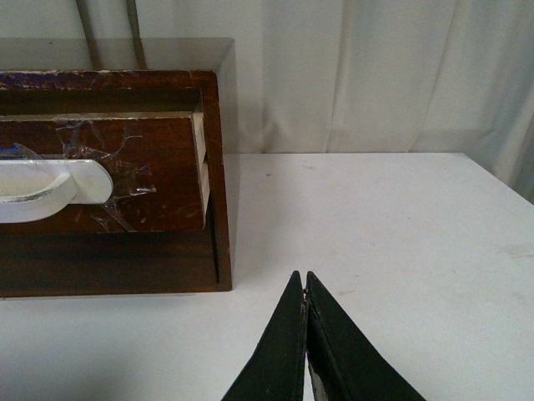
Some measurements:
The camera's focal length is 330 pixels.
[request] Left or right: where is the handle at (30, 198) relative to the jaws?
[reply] Left.
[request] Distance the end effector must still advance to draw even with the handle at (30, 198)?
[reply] 7.5 cm.
